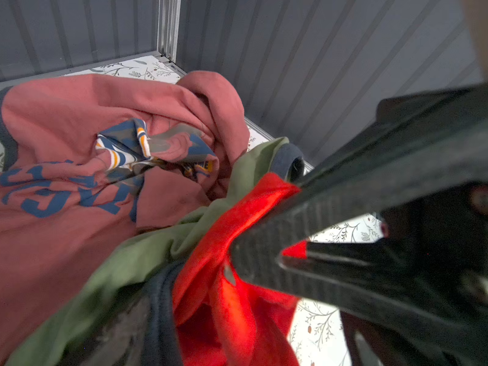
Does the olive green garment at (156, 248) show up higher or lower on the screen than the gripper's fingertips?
higher
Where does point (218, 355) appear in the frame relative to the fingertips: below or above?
below
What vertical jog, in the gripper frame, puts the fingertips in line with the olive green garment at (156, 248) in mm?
up 8 millimetres
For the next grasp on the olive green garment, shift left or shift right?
left
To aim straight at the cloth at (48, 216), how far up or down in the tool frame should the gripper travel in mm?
up 6 millimetres
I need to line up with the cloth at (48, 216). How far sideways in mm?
left 132 millimetres
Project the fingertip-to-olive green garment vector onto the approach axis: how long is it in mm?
25 millimetres
